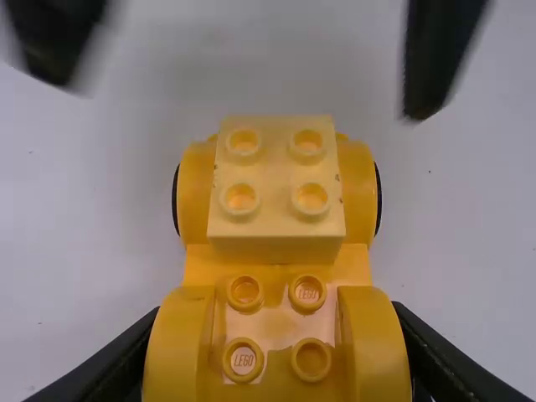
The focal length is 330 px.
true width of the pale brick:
31 millimetres
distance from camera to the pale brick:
76 millimetres
